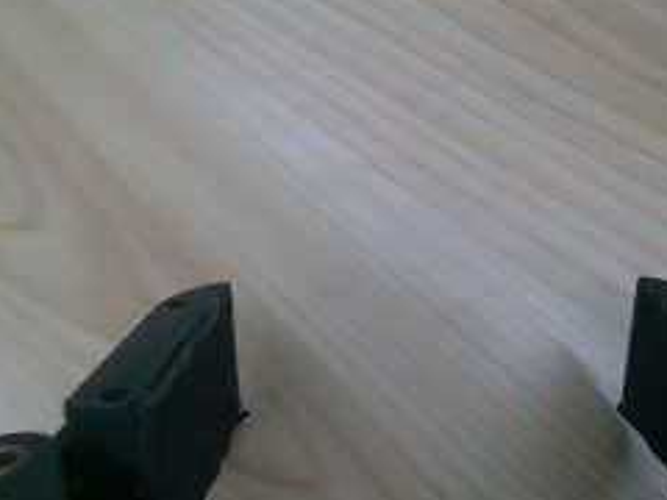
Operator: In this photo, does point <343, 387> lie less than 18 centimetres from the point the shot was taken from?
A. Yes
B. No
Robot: A
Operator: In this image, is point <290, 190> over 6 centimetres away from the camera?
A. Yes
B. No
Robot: A
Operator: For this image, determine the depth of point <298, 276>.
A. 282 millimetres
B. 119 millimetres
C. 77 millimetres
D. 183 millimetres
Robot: B
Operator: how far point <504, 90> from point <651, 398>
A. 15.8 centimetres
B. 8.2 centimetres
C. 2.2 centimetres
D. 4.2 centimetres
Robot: B
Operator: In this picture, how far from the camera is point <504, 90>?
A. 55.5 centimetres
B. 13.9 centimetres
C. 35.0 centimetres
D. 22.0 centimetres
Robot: B
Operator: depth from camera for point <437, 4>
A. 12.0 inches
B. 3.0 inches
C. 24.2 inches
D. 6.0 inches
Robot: D
